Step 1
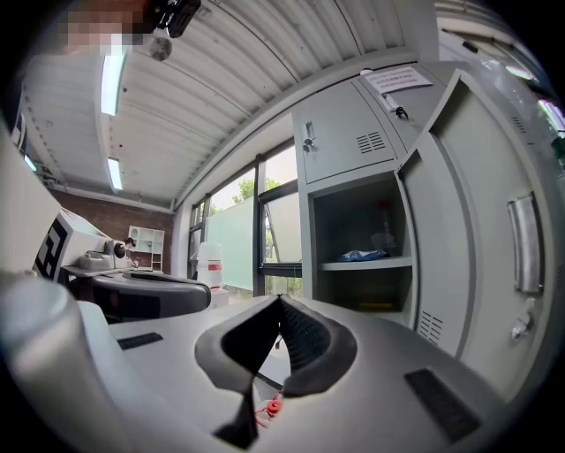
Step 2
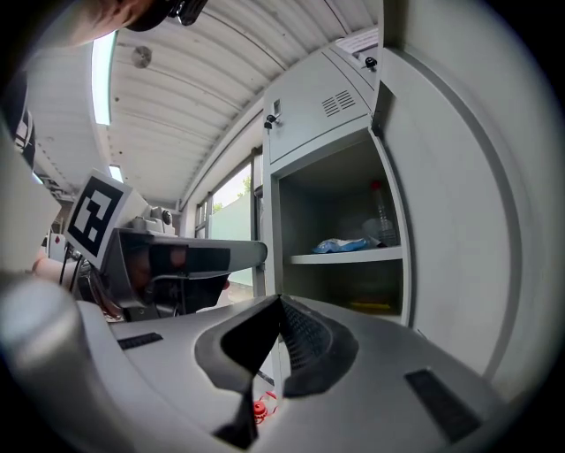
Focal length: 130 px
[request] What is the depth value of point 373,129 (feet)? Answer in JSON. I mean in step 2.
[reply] {"value_ft": 0.5}
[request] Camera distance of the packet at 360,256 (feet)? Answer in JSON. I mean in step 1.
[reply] {"value_ft": 1.1}
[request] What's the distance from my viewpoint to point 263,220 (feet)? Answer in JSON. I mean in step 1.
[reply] {"value_ft": 5.0}
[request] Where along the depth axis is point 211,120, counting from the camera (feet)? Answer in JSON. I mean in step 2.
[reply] {"value_ft": 4.5}
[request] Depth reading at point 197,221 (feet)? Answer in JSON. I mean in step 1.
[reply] {"value_ft": 9.8}
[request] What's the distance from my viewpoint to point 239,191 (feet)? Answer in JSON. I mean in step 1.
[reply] {"value_ft": 6.5}
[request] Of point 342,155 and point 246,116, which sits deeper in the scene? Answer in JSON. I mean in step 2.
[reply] {"value": "point 246,116"}
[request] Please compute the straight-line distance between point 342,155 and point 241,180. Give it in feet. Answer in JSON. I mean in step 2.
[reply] {"value_ft": 6.2}
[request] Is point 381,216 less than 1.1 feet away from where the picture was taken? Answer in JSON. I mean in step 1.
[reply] {"value": false}
